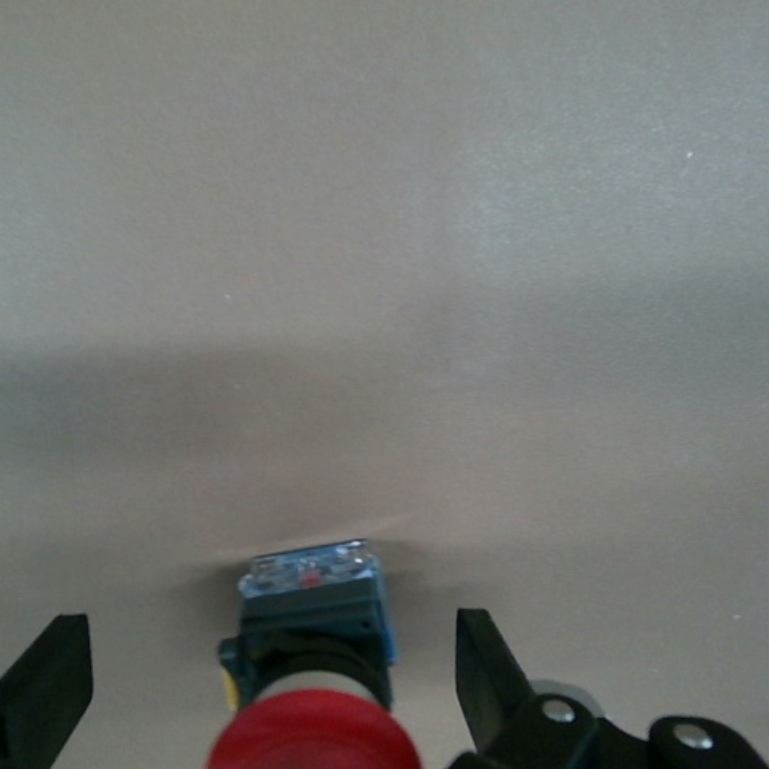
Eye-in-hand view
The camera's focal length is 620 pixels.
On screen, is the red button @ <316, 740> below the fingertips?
yes
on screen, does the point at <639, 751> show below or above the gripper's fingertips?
below
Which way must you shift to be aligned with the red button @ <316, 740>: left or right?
right
